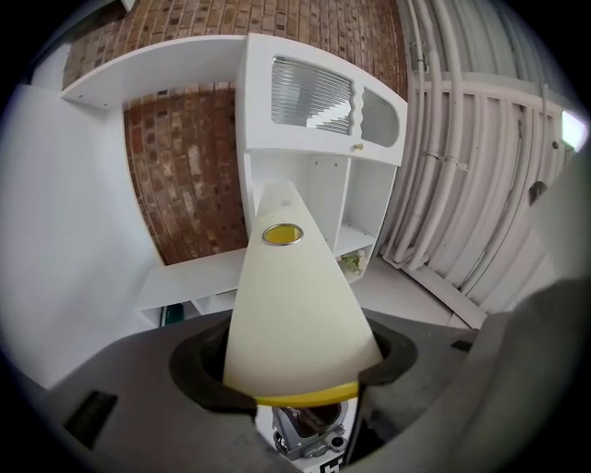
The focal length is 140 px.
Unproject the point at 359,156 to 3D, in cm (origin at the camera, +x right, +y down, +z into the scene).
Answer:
(20.8, -26.1, 40.3)

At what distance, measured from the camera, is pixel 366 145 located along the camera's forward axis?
0.392 m

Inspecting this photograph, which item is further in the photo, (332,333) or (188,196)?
(188,196)

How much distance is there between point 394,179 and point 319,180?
1.029 metres

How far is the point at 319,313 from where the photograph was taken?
80 millimetres

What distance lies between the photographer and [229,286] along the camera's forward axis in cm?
45.0

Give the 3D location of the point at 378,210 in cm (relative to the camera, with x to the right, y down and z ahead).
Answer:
(43.6, -13.5, 68.0)

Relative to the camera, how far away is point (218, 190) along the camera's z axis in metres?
0.558

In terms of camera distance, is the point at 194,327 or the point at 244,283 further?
the point at 244,283

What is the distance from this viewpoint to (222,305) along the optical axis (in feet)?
2.143

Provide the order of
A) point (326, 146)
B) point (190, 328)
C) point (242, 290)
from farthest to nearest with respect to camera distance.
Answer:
point (326, 146) > point (242, 290) > point (190, 328)

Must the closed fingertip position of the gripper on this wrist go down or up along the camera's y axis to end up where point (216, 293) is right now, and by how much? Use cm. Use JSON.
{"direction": "down", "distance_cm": 14.7}

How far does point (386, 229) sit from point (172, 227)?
174.2 cm

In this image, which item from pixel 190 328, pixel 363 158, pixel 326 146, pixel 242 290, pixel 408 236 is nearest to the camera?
pixel 190 328

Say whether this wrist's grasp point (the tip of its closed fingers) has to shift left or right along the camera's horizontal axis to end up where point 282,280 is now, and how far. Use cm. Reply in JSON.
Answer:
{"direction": "left", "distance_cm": 1.9}

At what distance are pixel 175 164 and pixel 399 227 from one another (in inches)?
65.59

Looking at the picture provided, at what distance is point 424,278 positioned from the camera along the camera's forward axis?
1094 millimetres

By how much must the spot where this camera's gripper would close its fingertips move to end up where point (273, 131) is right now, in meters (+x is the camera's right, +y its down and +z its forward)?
(-0.059, -0.289, 0.162)

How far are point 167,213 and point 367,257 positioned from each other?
42.38 inches

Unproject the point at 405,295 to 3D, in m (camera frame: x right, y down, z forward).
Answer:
(1.053, 0.577, 1.085)

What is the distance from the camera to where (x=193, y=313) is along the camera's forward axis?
58.1 cm

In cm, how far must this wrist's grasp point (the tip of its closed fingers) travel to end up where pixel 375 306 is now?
124.1

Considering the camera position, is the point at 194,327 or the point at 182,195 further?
the point at 182,195

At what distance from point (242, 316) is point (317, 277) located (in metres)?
0.059

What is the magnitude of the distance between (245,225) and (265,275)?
64.2cm

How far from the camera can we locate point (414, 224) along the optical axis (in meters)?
0.986

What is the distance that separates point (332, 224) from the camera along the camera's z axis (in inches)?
22.25
